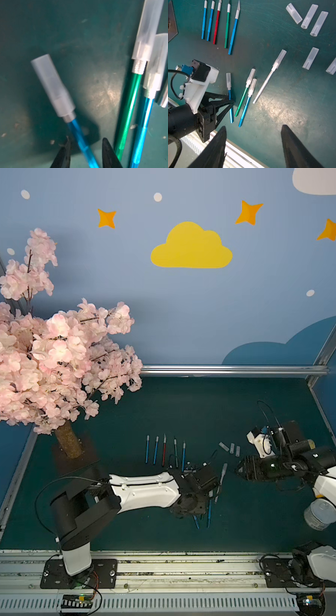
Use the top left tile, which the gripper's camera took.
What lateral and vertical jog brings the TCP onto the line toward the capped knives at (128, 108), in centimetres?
That's 3.6 cm to the right and 2.4 cm up.
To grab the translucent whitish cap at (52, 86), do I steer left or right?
It's left for the translucent whitish cap at (52, 86).
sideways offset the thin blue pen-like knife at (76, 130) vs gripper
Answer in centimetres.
Best guess: 0.8 cm to the left.
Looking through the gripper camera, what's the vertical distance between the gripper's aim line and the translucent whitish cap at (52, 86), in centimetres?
Shift 4.6 cm up to line up.
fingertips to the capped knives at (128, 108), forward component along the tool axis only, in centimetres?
0.9 cm in the pointing direction.
